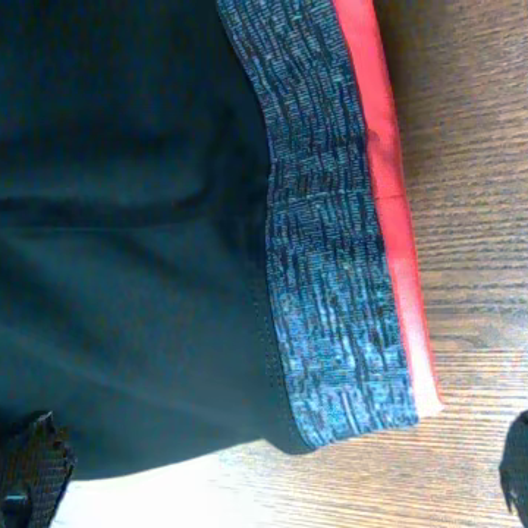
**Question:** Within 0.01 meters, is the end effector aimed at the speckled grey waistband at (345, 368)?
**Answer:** No

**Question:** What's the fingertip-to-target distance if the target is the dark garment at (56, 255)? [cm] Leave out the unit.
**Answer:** 14.0

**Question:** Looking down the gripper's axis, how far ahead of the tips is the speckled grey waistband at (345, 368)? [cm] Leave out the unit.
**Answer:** 4.1

